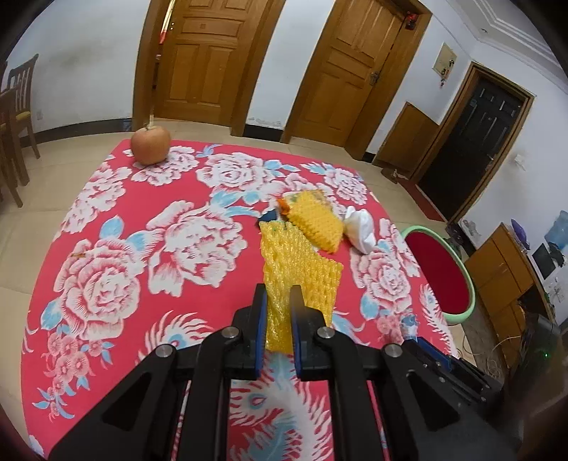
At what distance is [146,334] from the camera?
147 mm

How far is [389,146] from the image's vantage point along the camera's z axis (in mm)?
2162

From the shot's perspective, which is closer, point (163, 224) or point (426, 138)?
point (163, 224)

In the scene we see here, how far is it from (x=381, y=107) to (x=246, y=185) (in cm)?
219.1

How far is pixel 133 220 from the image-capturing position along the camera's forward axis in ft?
0.73

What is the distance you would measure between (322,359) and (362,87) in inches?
98.34

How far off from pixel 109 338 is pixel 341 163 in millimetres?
2153

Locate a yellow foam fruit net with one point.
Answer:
(296, 262)

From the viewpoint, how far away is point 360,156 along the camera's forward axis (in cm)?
221.2

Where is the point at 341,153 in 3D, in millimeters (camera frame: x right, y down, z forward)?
(655, -885, 2203)

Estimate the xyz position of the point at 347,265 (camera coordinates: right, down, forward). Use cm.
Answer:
(8.7, 4.1, 27.9)

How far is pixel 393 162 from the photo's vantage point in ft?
7.75

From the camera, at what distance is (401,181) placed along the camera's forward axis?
232.4 cm

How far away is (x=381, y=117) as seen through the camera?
1.84 metres

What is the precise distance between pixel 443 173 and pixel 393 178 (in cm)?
83.4

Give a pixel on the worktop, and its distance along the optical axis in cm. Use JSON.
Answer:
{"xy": [107, 248], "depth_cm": 18.3}

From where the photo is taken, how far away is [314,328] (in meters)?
0.08

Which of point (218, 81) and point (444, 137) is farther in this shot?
point (444, 137)

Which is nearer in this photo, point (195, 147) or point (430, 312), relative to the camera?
point (430, 312)
